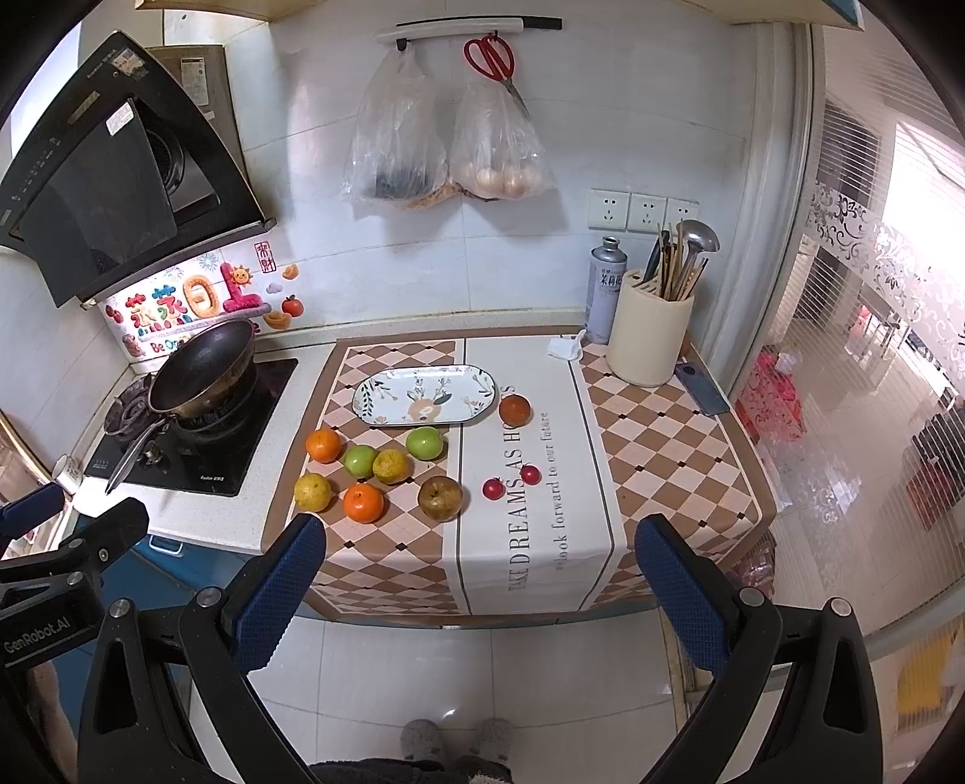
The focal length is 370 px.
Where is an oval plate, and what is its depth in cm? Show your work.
Location: (450, 393)
Endpoints: (353, 399), (495, 392)
Span in pixels = √((495 - 353)² + (399 - 392)²) = 142 px
Actual span ≈ 28.3 cm
Distance = focal length × actual span / span in pixels = 370 × 28.3 / 142 = 73.7 cm
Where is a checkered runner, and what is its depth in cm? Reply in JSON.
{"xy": [675, 464], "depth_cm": 58.6}
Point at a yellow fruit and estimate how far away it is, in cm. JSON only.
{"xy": [313, 491], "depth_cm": 53.4}
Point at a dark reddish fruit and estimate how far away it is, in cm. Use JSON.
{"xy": [494, 488], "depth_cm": 56.4}
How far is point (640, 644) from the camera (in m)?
1.004
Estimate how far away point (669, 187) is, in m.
0.623
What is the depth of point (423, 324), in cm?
88.6
